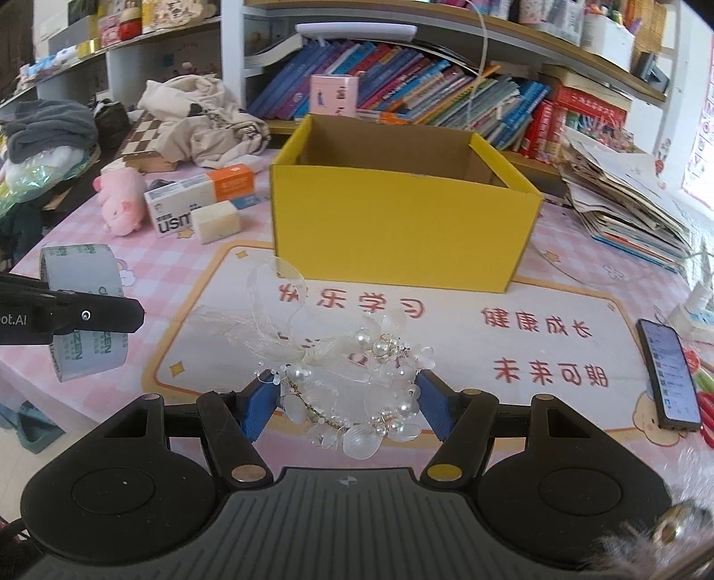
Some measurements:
Is pixel (483, 414) or pixel (114, 141) the nearer one?
That would be pixel (483, 414).
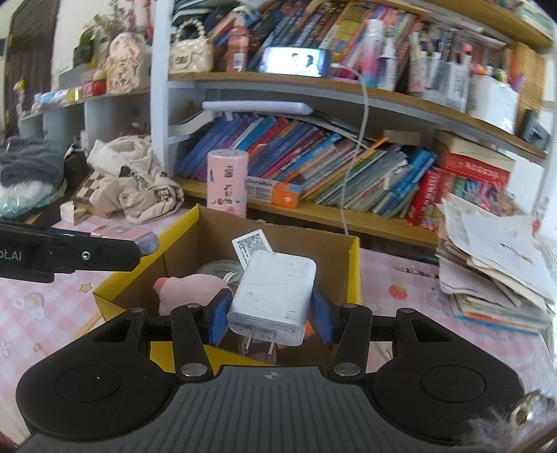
Is pixel (251, 171) or pixel (297, 272) the nearer one?
That would be pixel (297, 272).
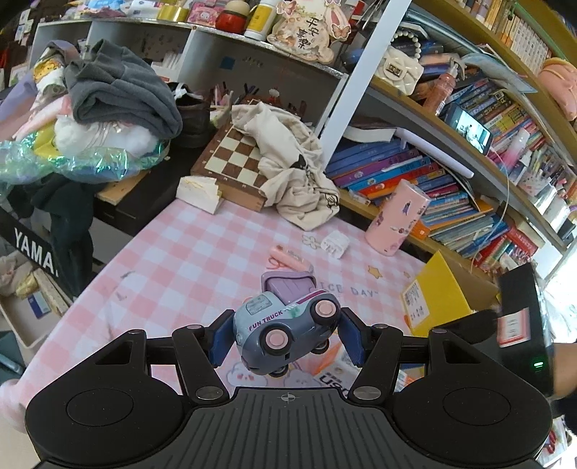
Is pixel (164, 40) or pixel (409, 45) the nearer one?
That would be pixel (409, 45).
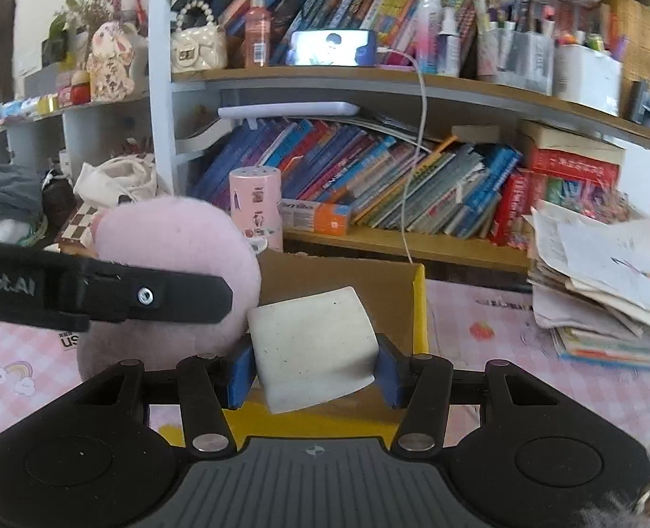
Is pixel (205, 134) or pixel (458, 32) the nearer one?
That would be pixel (458, 32).
